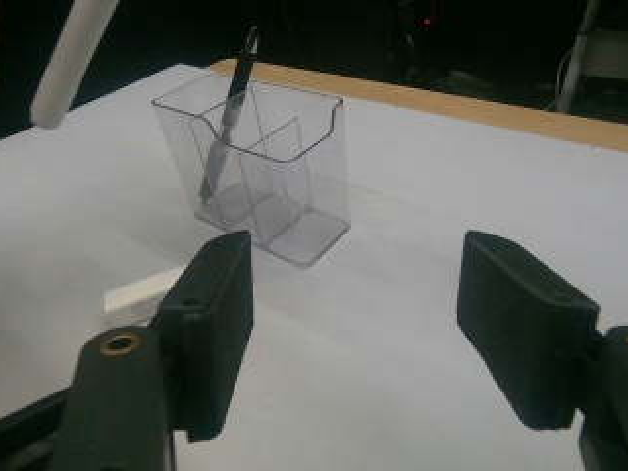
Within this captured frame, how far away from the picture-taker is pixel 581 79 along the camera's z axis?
172.9cm

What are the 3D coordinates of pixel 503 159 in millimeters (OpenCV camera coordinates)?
(170, -68, 383)

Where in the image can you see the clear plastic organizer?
[254, 167]

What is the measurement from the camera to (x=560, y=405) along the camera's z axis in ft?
0.234

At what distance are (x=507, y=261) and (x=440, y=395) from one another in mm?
159

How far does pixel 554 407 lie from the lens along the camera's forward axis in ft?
0.236

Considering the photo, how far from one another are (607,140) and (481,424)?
359mm

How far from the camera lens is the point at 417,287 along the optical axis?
0.909 ft

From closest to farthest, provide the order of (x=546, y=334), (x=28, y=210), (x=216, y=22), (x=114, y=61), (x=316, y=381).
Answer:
(x=546, y=334) < (x=316, y=381) < (x=28, y=210) < (x=114, y=61) < (x=216, y=22)

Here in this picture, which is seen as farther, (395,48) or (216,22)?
(395,48)

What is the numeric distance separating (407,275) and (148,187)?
0.265m

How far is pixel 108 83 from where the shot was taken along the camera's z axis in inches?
33.47

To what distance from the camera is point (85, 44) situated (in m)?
0.126

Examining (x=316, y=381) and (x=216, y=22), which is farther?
(x=216, y=22)

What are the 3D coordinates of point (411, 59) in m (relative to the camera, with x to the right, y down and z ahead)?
(0.469, -0.849, 2.057)

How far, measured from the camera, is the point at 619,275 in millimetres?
267

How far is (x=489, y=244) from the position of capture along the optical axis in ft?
0.297

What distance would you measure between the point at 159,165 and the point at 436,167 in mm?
276
